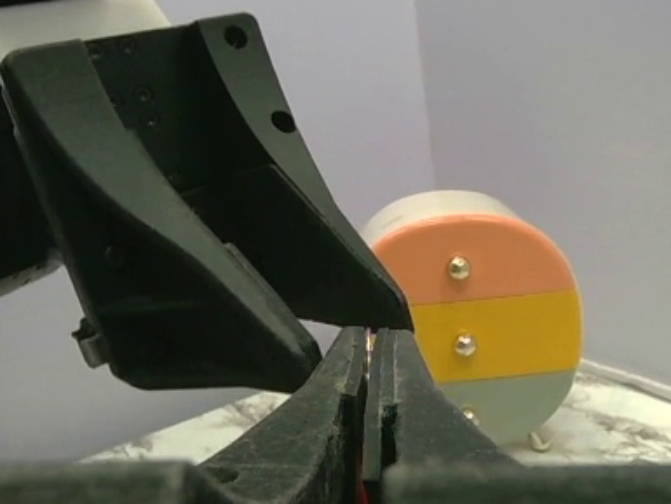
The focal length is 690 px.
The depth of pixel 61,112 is 0.189m.
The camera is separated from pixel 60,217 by 0.199m.
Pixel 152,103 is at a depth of 0.217m.
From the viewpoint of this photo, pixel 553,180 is 0.862m away.
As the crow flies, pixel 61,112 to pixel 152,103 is 0.033m.
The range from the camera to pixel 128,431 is 0.854m.
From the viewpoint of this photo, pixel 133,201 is 0.183m away.
